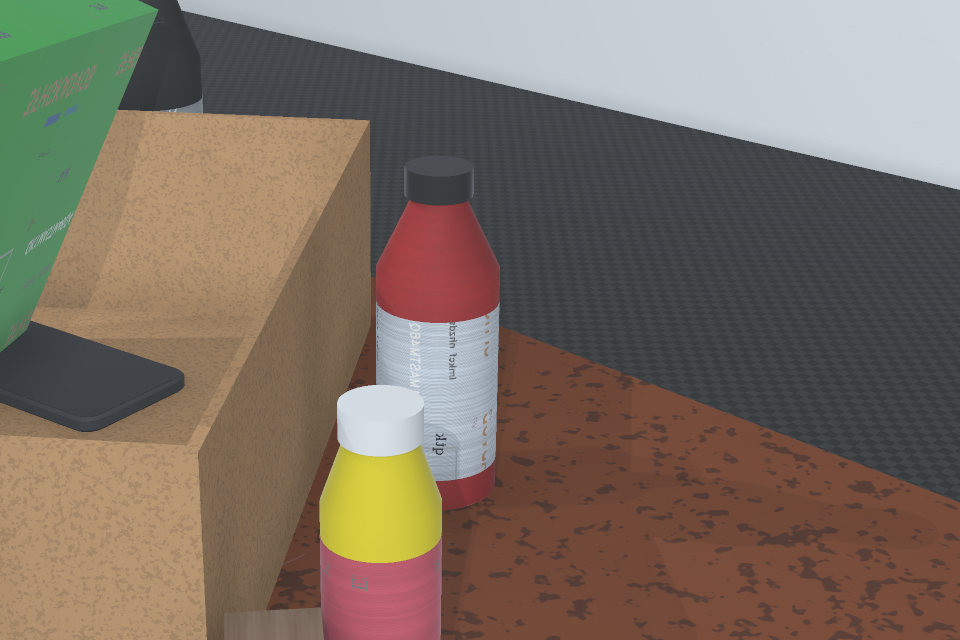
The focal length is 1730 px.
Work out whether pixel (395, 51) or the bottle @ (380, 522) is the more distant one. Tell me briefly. Pixel (395, 51), I'd say.
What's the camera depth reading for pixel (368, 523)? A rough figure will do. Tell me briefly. Roughly 0.6 m from the viewpoint.
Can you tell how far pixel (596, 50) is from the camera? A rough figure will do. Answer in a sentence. I'd estimate 4.5 m.
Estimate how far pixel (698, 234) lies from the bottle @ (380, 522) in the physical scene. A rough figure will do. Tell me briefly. 3.1 m or so.
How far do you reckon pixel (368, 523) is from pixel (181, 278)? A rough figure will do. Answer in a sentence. The distance is about 0.4 m.
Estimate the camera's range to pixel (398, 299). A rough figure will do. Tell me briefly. 0.8 m.
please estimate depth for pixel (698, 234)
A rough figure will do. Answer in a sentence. It's 3.6 m away.
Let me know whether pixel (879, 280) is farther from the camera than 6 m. No.
